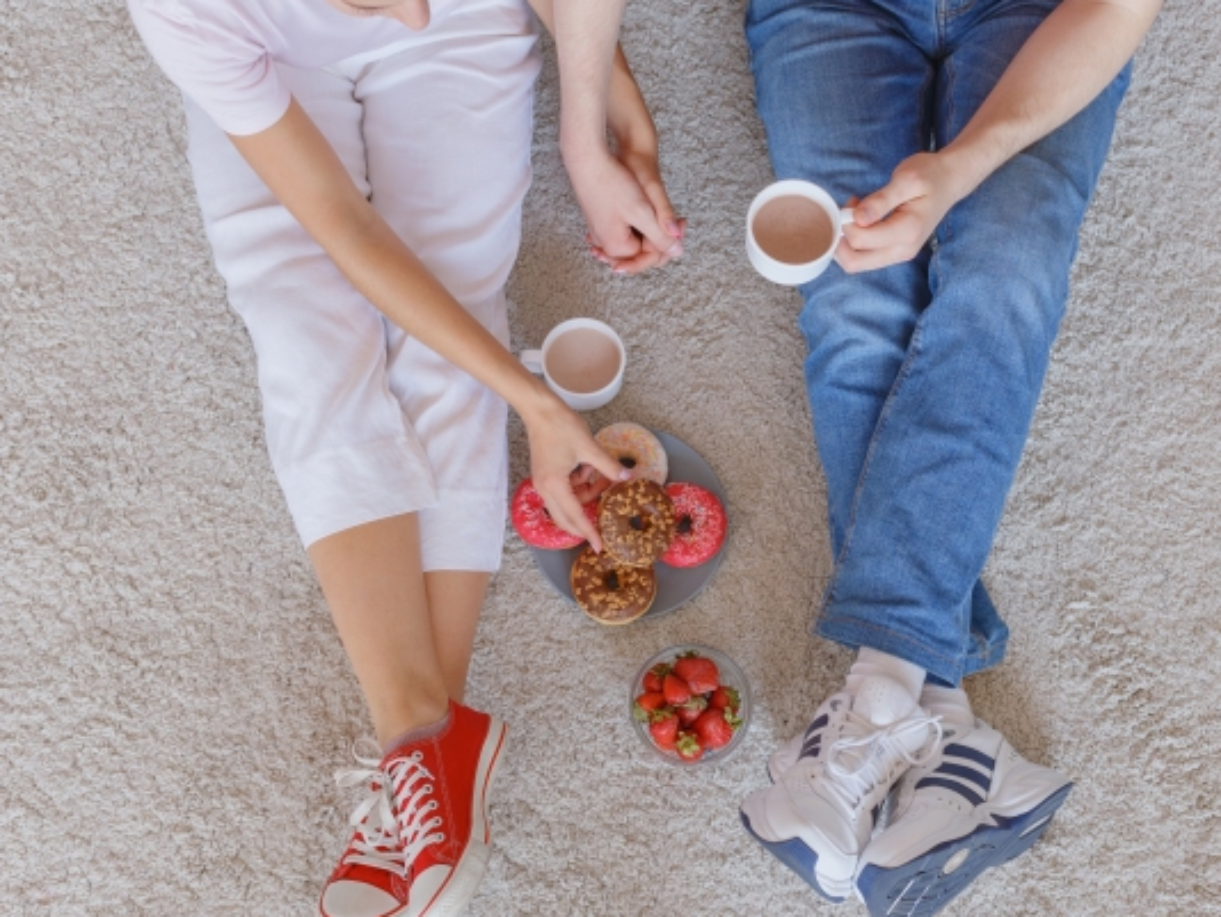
Question: Looking at this photo, what's the depth of the glass bowl of strawberries at [691, 705]?
Answer: 1.40 meters

Question: I need the width of the white athletic sneaker at [840, 783].
Answer: 0.11 meters

Question: the glass bowl of strawberries at [691, 705], width
Answer: 0.12 meters

